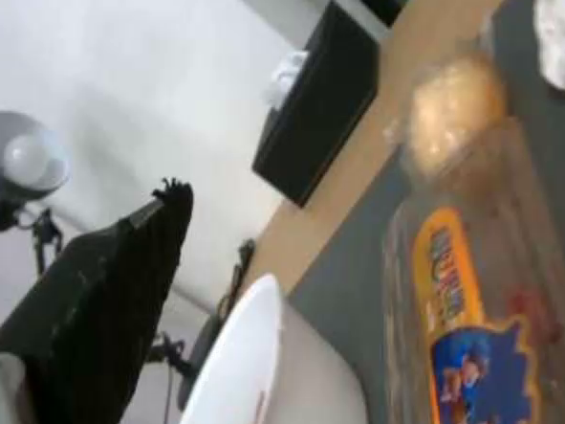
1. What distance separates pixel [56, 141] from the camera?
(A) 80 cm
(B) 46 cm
A
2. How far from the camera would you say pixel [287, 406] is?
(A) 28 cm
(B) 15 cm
A
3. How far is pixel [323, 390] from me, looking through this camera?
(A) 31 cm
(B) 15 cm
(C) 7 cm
A
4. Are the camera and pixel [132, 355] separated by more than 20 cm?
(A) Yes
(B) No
B
